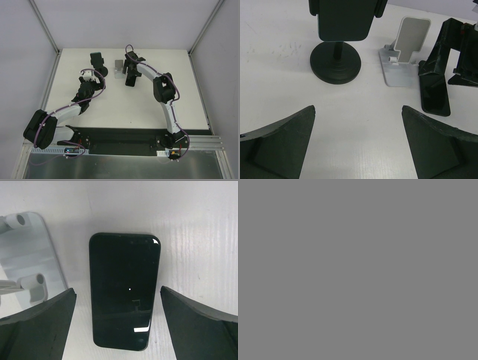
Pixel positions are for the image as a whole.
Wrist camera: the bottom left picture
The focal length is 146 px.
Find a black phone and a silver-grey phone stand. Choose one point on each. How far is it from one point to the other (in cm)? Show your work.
Black phone: pixel (124, 293), depth ~ 16.2 cm
Silver-grey phone stand: pixel (26, 263), depth ~ 16.8 cm
Gap in the image plane ~ 11.9 cm
Depth gap = 16.8 - 16.2 = 0.6 cm
Straight-line distance = sqrt(gap in the image plane**2 + depth gap**2) = sqrt(11.9**2 + 0.6**2) = 11.9 cm
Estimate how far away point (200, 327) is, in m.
0.077
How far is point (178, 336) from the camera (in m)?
0.106
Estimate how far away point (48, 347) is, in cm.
9.0
